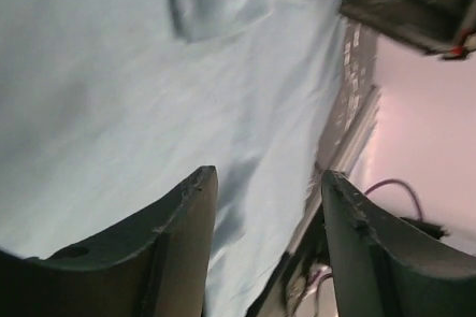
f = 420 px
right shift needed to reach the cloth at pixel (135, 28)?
nope

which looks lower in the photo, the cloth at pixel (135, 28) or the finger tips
the finger tips

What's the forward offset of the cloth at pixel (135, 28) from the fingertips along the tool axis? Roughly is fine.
around 5 cm

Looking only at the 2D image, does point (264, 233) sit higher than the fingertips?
nope

